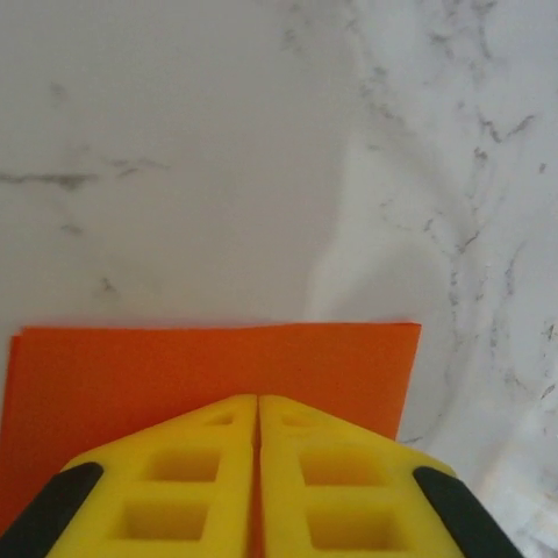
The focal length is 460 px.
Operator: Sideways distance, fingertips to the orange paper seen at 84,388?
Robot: For the fingers to line up with the orange paper seen at 84,388, the hand should shift 27 millimeters to the left.
